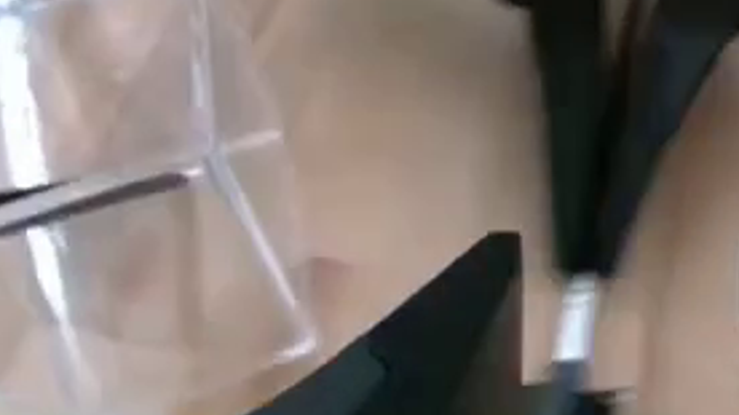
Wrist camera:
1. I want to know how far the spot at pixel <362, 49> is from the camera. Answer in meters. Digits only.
0.239
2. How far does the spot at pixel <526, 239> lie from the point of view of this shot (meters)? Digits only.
0.202
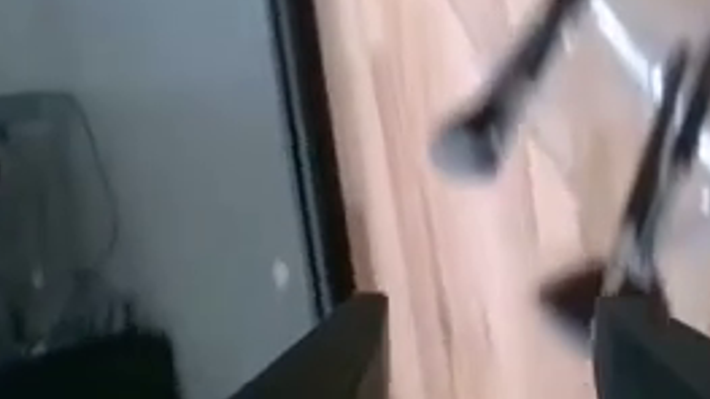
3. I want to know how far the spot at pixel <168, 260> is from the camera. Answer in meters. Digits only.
2.429
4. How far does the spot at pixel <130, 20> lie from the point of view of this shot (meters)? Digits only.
2.423
